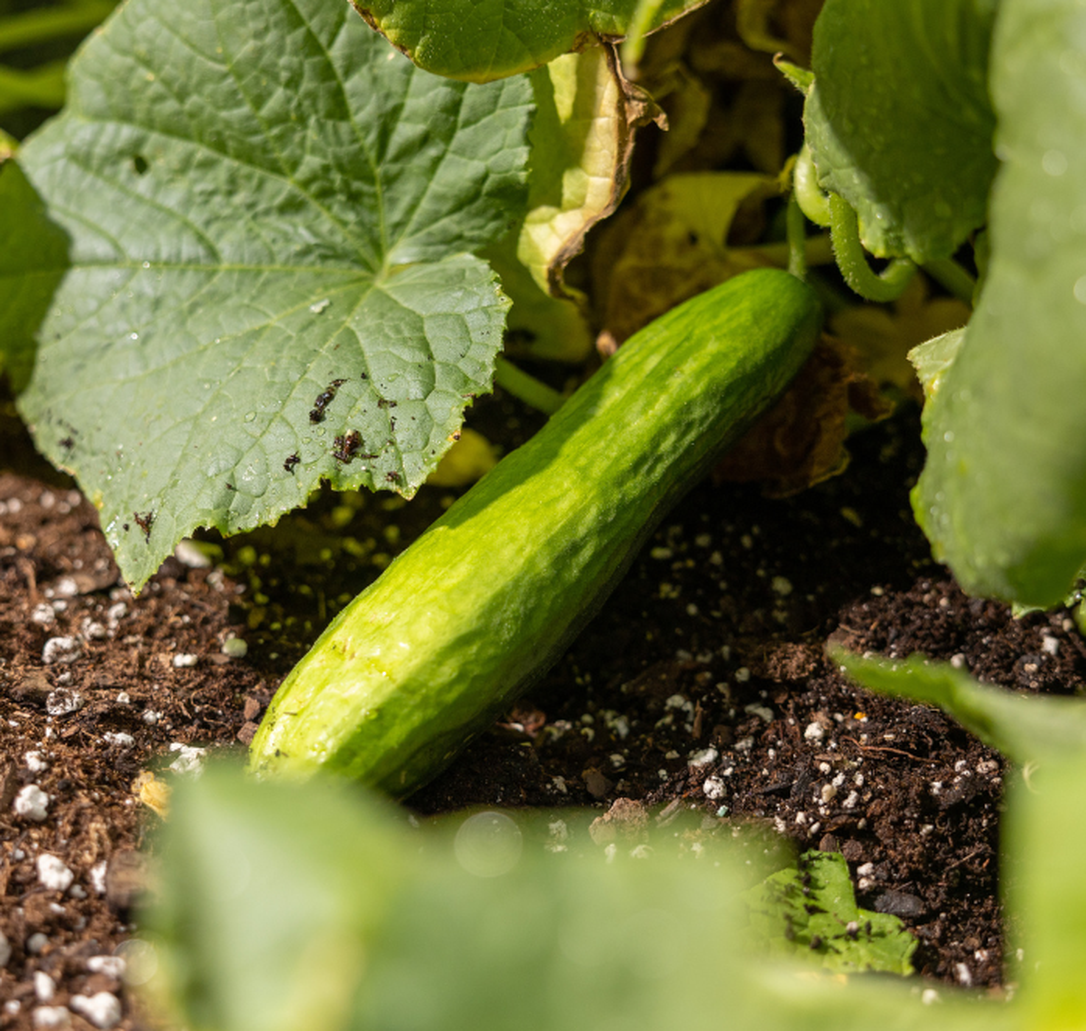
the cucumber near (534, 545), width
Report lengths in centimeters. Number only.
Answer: 3.6
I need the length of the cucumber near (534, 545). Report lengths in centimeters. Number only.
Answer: 15.2
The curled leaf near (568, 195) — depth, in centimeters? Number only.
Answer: 37.2
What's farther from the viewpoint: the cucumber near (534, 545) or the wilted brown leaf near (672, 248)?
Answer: wilted brown leaf
